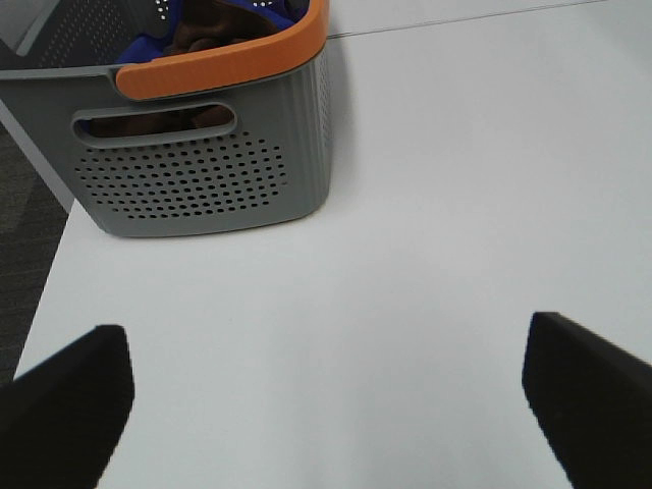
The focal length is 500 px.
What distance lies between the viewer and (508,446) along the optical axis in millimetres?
335

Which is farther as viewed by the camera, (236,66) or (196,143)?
(196,143)

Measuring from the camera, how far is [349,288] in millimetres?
428

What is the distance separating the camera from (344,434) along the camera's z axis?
1.149 ft

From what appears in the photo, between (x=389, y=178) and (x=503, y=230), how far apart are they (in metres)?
0.122

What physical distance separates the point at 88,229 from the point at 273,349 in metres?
0.242

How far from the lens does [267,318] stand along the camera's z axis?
0.417 meters

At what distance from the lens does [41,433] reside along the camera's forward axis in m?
0.085

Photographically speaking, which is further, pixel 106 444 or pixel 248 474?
pixel 248 474

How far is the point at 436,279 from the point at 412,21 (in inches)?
17.20

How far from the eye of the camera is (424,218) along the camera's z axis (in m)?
0.472

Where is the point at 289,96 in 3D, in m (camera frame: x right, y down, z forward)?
(-0.025, -0.092, 0.369)

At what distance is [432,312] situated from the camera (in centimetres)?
40.6

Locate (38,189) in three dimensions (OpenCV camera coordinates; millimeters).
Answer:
(-905, -102, 1607)

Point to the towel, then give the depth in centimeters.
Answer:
(205, 35), 54.1 centimeters

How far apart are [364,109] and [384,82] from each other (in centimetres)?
5.8

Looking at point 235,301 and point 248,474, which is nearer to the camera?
point 248,474

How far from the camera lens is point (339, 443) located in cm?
34.6
